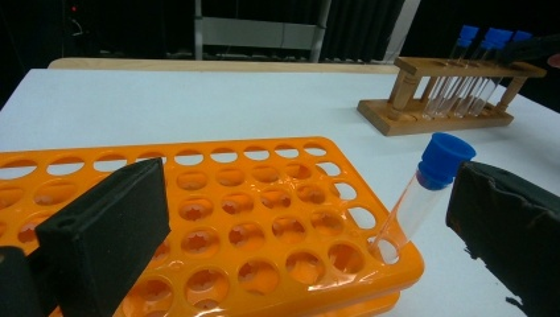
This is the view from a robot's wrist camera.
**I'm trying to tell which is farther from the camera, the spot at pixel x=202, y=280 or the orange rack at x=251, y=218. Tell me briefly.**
The orange rack at x=251, y=218 lies farther out.

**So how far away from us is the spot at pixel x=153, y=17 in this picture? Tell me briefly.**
Estimated at 145.8 centimeters.

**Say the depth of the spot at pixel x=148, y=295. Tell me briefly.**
Its depth is about 11.8 centimeters.

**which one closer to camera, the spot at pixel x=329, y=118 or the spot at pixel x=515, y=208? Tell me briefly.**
The spot at pixel x=515, y=208 is closer to the camera.

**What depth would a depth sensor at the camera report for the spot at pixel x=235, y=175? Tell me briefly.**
18.1 centimeters, roughly.

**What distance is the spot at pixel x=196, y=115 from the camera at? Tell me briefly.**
About 31.9 centimeters.

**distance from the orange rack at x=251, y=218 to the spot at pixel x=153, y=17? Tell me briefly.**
Estimated: 163.5 centimeters.

